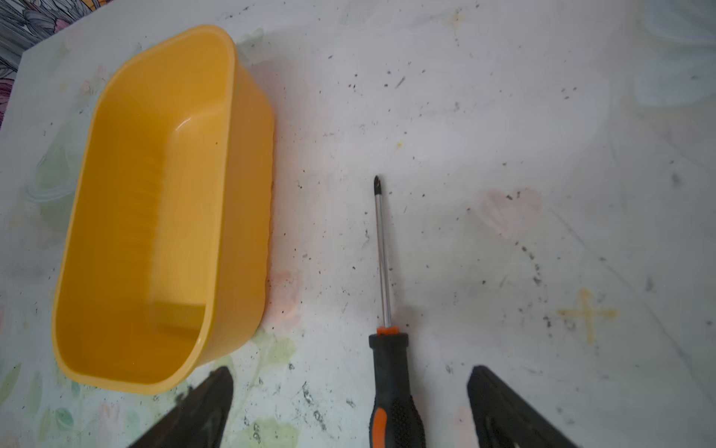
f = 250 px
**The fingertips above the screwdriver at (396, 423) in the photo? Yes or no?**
Yes.

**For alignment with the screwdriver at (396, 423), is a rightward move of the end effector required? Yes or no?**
Yes.

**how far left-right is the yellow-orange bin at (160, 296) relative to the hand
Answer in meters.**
0.184 m left.

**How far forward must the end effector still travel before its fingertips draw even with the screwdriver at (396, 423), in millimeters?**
19 mm.

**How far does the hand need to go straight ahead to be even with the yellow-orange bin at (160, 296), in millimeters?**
133 mm.

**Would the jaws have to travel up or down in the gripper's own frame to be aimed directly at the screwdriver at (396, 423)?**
Down.

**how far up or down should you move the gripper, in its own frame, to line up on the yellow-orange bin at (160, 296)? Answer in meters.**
0.074 m down.

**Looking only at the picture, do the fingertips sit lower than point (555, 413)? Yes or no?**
No.

